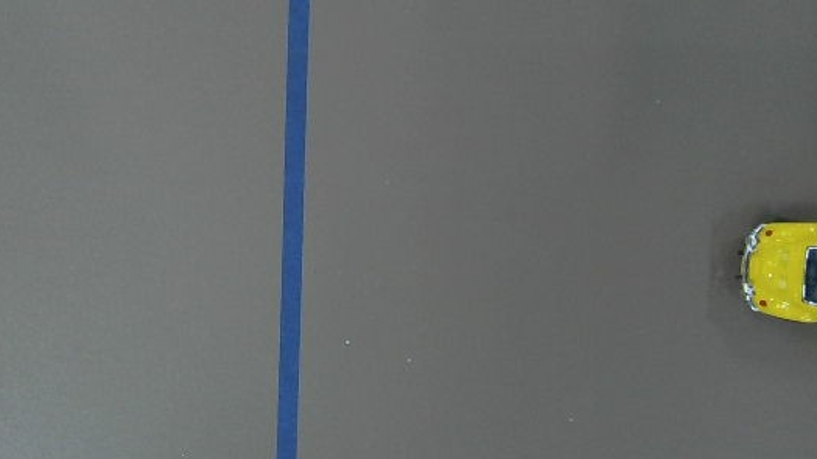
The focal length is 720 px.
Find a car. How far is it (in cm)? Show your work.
Location: (788, 257)
Edges: (788, 221), (788, 319)
Span in the image = 319 - 221 = 98 px
Actual span ≈ 4.5 cm
Distance = focal length · actual span / span in the image = 720 · 4.5 / 98 = 33.1 cm
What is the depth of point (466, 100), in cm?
35.2
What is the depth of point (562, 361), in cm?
35.9
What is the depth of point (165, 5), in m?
0.35
